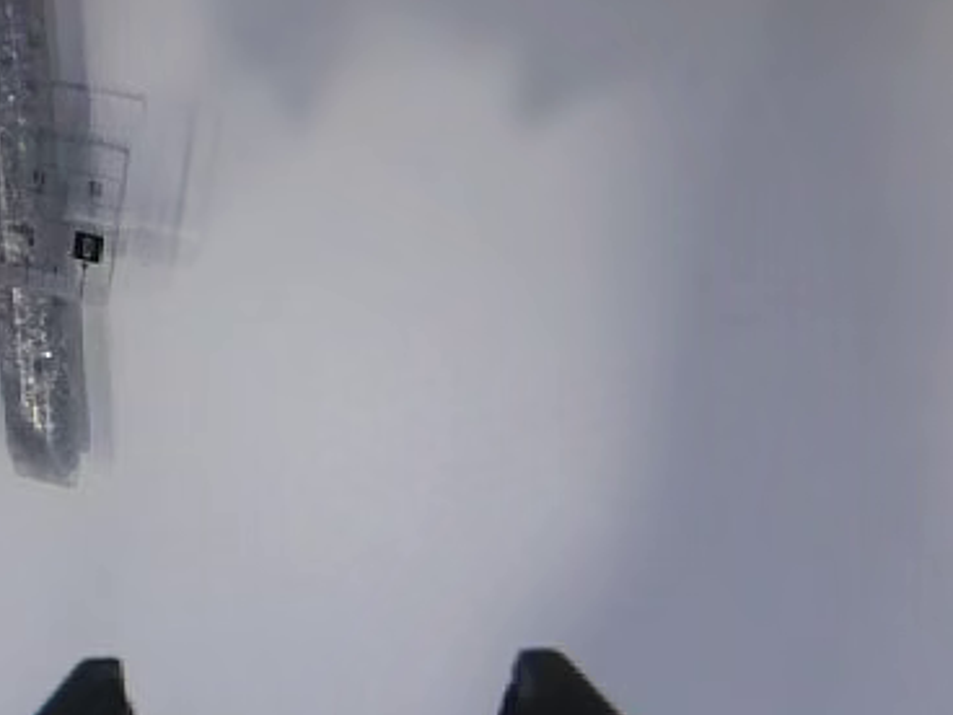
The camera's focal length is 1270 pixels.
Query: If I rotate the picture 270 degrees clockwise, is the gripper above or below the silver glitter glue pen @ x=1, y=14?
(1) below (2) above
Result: (2) above
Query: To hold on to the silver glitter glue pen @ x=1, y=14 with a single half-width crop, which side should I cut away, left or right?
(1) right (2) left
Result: (1) right
